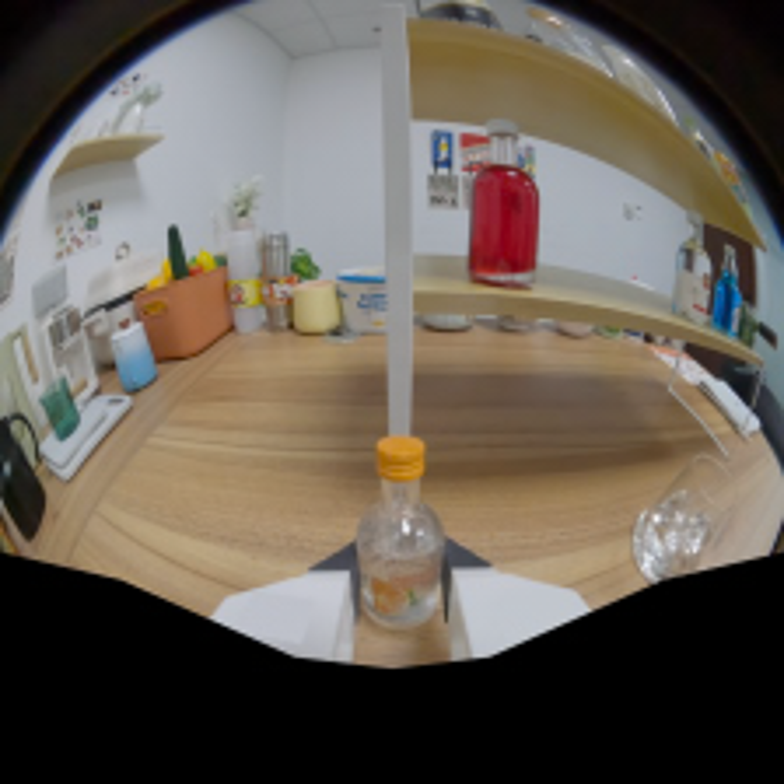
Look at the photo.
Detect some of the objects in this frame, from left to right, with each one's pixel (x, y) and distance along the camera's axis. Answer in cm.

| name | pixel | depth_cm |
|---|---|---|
| orange storage basket | [187, 316] | 44.7 |
| white plastic container | [246, 299] | 54.7 |
| yellow ceramic canister | [316, 309] | 52.6 |
| white plastic container | [362, 292] | 49.2 |
| red glass bottle | [505, 197] | 11.8 |

